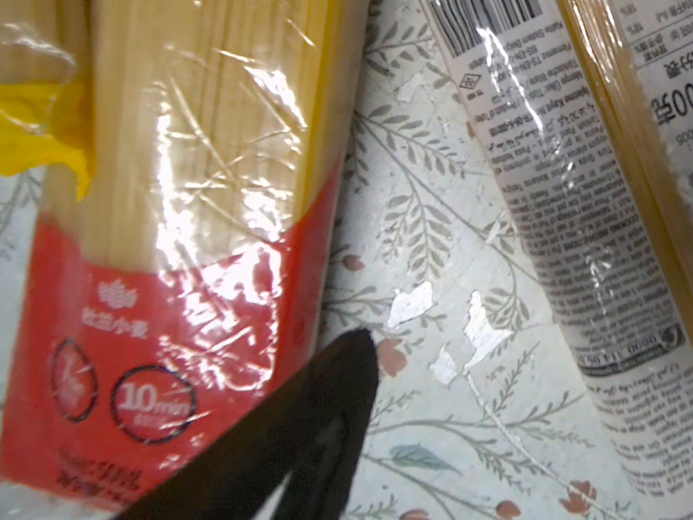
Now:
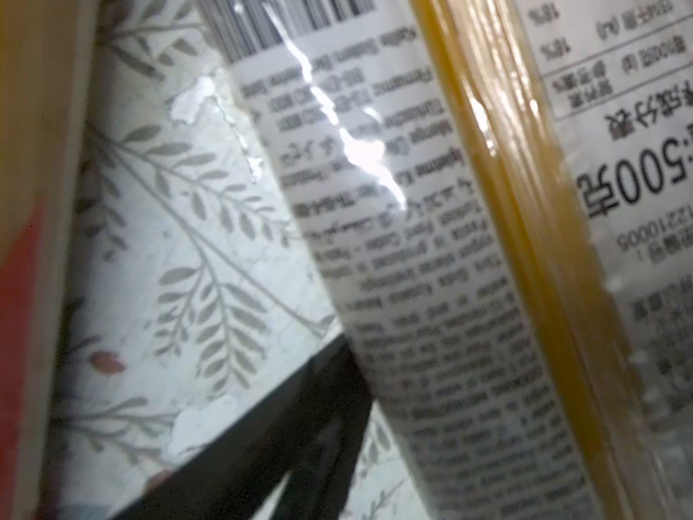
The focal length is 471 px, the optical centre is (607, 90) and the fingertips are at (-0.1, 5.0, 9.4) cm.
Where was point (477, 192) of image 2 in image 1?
[597, 110]
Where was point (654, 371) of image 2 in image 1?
out of view
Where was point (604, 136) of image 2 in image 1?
[664, 76]
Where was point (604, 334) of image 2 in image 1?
[672, 194]
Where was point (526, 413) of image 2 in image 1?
[630, 243]
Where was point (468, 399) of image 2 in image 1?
[597, 234]
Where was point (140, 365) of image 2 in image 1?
[372, 264]
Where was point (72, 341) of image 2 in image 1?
[334, 248]
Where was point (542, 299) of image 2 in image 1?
[634, 171]
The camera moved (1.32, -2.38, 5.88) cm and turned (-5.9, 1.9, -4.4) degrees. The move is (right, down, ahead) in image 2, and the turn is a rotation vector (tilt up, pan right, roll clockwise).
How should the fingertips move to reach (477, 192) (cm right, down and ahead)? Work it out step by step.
Match in image 1: (597, 110)
Lens distortion: small
Corrected for the turn = (597, 110) rotated by (5.9, -1.9, 4.4) degrees = (582, 60)
Shift in y = 60 − 192 = -132 px
Pixels from centre = 60 − 90 = -30 px
Depth = (focal length × move down − pixels from centre × move ahead) ÷ shift = (471 × (-2.38) − (-30) × 5.88) ÷ (-132) = (-1120.98 − (-176.4)) ÷ (-132) = -944.58 ÷ (-132) = 7.2 cm
Right of the camera ≈ -2.0 cm
Down from the camera ≈ 1.4 cm
From the fingertips = (right, down, depth) − fingertips = (-2.0, 1.4, 7.2) − (-0.1, 5.0, 9.4) = (-1.9, -3.6, -2.2) cm
Would closing now pinch that exact spot? no
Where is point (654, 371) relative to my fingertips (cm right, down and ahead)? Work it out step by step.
Match in image 1: out of view, so can't triangulate
Estimated depth ≈ 8.4 cm
Right of the camera ≈ 0.8 cm
Down from the camera ≈ 4.7 cm
From the fingertips = (right, down, depth) − fingertips = (0.8, 4.7, 8.4) − (-0.1, 5.0, 9.4) = (0.9, -0.3, -1.0) cm
Would closing now pinch that exact spot? yes
